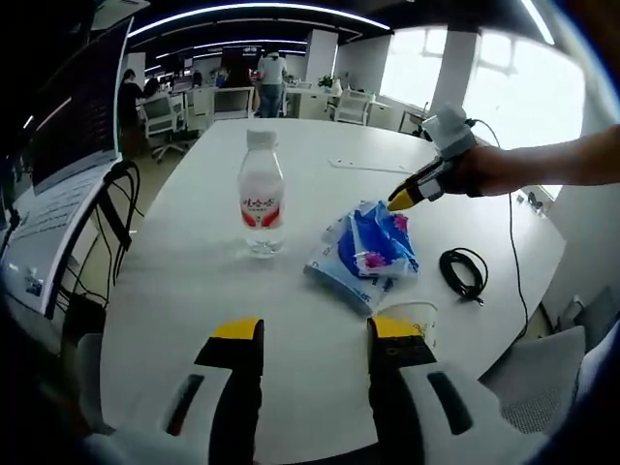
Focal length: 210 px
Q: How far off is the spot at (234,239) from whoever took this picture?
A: The depth is 0.300 m.
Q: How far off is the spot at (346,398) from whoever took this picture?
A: The depth is 0.157 m.
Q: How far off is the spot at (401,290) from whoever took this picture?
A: The depth is 0.271 m.
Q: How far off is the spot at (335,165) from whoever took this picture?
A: The depth is 0.548 m.
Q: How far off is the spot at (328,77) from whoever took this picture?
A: The depth is 2.864 m.
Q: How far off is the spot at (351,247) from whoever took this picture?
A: The depth is 0.299 m.
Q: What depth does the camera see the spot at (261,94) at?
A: The camera is 2.220 m from the spot at (261,94).
